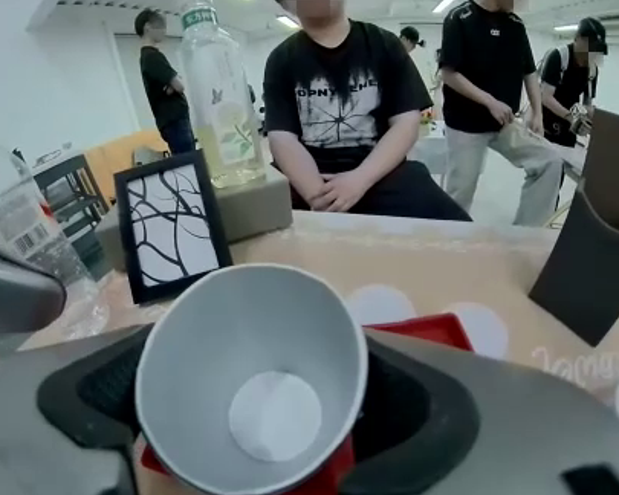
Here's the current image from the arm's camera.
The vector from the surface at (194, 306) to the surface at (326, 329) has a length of 6.1 centimetres.
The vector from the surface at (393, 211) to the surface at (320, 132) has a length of 30.2 centimetres.
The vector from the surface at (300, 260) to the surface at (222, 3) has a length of 429.9 centimetres.
